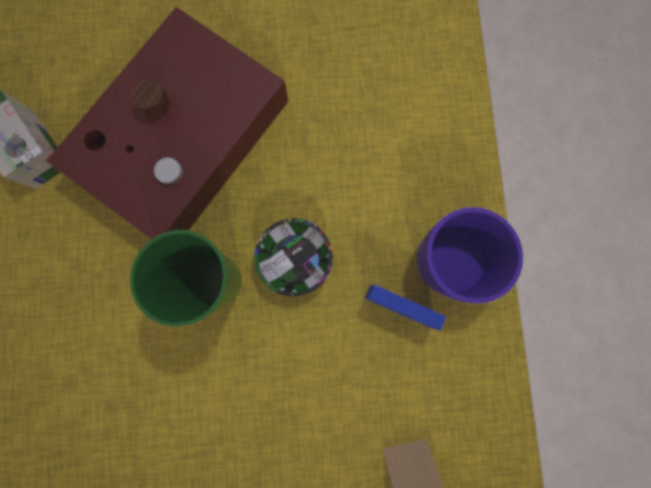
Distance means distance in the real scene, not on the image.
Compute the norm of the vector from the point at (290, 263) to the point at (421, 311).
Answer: 0.144 m
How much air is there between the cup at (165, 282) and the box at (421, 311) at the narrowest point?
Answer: 0.128 m
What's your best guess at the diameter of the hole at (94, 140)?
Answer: 0.022 m
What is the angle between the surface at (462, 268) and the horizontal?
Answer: 0°
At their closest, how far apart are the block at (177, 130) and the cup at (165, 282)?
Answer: 0.028 m
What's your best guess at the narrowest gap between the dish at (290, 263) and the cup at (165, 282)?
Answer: 0.018 m
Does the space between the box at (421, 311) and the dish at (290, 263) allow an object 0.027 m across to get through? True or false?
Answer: True
